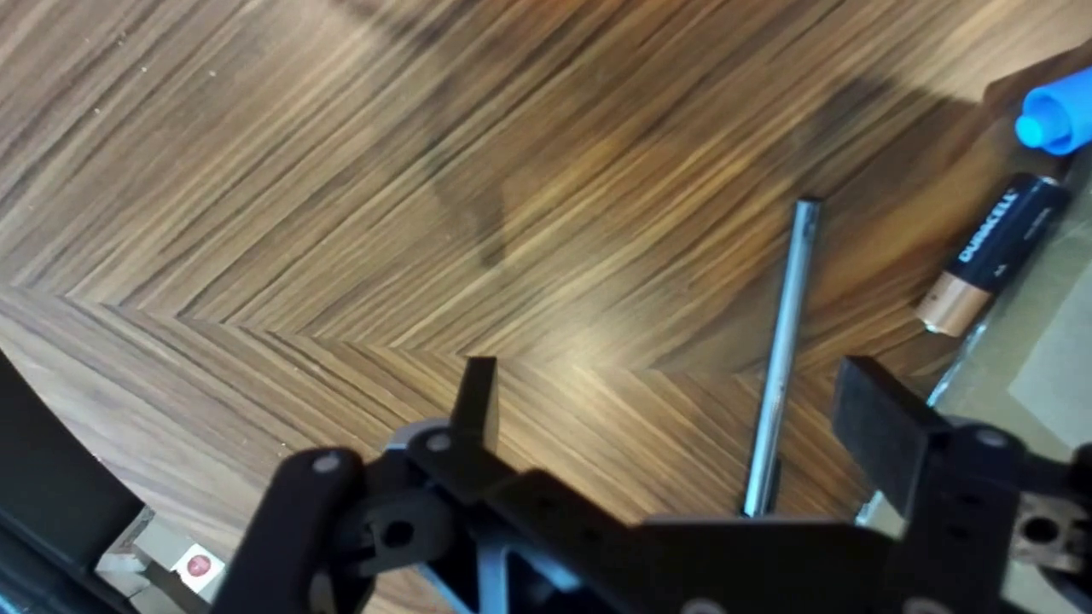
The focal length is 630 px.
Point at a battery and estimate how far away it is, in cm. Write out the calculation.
Position in the image: (1033, 201)
Endpoints: (970, 238), (1015, 272)
Size in the image = sqrt((1015 - 970)**2 + (272 - 238)**2) = 56 px
Physical size ~ 1.5 cm
Depth = focal length * physical size / size in the image = 630 * 1.5 / 56 = 16.9 cm
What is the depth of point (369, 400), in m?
0.211
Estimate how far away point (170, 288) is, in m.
0.196
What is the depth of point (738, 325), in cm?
19.7
